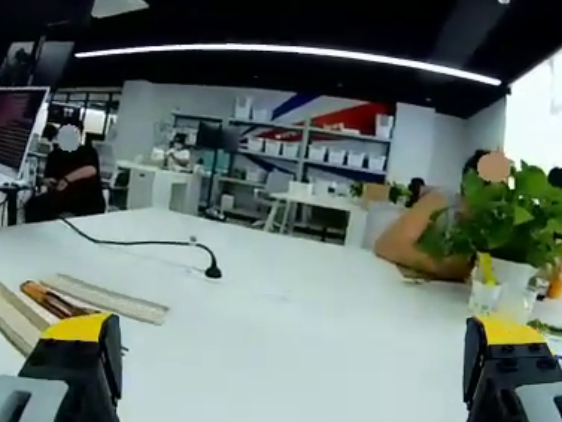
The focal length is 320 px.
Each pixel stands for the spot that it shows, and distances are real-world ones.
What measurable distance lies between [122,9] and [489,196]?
3656mm

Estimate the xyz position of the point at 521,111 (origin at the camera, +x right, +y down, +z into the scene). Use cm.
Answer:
(293.1, -113.9, 286.9)

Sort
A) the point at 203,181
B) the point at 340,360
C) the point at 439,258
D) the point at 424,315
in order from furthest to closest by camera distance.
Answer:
1. the point at 203,181
2. the point at 439,258
3. the point at 424,315
4. the point at 340,360

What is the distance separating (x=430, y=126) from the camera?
185.87 inches

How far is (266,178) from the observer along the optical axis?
5.167m

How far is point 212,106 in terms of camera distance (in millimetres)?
5273

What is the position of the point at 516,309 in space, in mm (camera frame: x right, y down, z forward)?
(490, 225, 505)

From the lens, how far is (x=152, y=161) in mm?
4114

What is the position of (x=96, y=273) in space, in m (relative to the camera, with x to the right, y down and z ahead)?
(-0.352, 0.128, 0.519)

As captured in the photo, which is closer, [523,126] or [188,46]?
[523,126]

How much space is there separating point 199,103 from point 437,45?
4.068 m

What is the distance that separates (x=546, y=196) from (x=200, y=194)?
4.362 metres

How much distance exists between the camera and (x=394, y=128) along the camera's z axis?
4818 millimetres

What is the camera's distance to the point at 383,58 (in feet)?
10.954

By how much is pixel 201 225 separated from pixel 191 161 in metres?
3.680

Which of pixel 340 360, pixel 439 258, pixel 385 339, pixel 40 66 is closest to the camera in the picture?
pixel 340 360

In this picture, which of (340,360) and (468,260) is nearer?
(340,360)

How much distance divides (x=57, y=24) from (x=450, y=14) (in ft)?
10.110

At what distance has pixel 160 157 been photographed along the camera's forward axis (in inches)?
164.01

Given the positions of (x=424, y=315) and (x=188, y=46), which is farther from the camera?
(x=188, y=46)

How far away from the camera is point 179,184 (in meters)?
3.878

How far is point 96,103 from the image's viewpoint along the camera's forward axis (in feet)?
17.103

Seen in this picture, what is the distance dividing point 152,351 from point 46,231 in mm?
539
